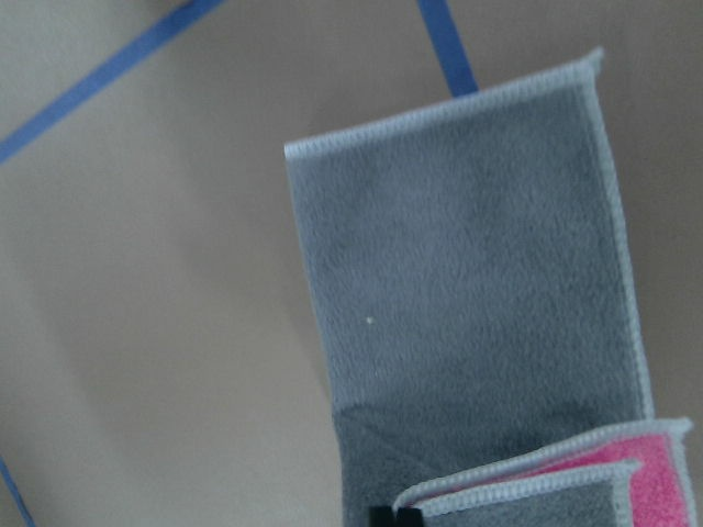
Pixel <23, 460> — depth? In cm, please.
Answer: It's roughly 36.7 centimetres from the lens.
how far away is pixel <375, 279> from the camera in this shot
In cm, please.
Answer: The depth is 22.2 centimetres.
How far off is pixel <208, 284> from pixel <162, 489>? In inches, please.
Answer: ~5.8 inches
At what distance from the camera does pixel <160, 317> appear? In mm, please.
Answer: It's about 286 millimetres away.
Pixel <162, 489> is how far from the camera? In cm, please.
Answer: I'd estimate 31.9 centimetres.
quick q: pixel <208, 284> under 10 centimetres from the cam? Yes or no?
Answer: No.
